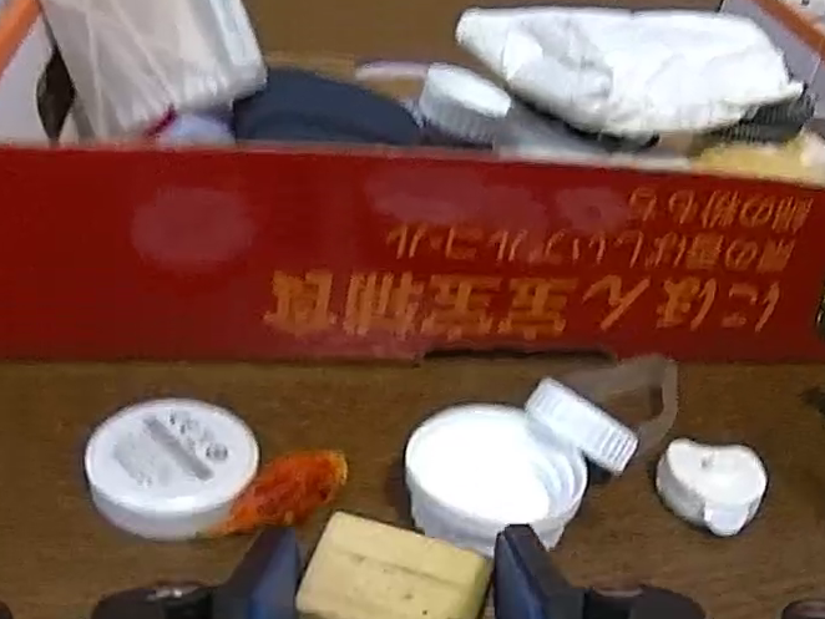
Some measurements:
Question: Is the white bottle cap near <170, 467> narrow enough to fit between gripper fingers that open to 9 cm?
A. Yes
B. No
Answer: A.

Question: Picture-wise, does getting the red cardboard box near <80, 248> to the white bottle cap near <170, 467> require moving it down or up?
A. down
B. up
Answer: A.

